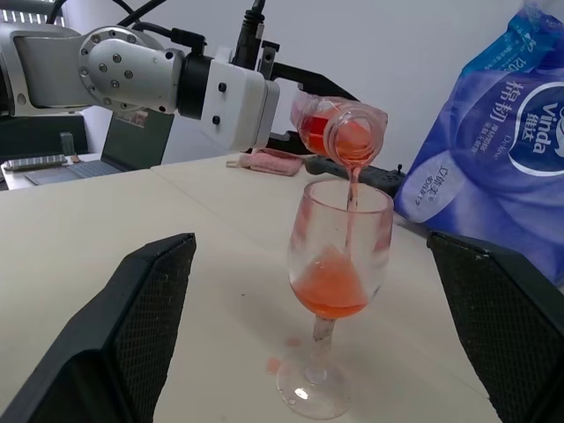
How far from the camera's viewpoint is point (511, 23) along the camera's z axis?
1.749 feet

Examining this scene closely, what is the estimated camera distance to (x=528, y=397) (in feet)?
0.21

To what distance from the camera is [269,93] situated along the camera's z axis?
195 mm

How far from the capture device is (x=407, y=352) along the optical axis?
330mm

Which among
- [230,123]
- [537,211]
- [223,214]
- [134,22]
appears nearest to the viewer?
[230,123]

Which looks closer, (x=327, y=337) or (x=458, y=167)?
(x=327, y=337)

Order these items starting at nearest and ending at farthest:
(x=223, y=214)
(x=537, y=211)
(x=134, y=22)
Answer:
(x=134, y=22) → (x=537, y=211) → (x=223, y=214)

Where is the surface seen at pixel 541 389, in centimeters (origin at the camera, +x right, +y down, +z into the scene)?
(4.8, 3.2, 6.3)

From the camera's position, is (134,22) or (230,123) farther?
(134,22)

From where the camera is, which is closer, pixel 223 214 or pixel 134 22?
pixel 134 22

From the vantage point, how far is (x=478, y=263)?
77 millimetres

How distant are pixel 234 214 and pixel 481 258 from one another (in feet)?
1.68

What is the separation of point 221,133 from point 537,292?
174mm

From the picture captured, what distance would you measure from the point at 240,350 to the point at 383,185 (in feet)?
1.35

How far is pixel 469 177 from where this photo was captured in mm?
495

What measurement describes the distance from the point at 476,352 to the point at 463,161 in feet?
1.62

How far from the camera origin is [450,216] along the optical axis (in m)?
0.50

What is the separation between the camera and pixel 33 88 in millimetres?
237

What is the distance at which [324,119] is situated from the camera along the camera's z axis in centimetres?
23.4

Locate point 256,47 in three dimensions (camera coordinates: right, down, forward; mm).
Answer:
(-13, -100, 206)

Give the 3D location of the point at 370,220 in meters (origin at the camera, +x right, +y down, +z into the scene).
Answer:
(0.056, 0.004, 0.211)

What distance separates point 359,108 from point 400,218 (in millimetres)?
440

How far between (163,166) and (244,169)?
0.585ft
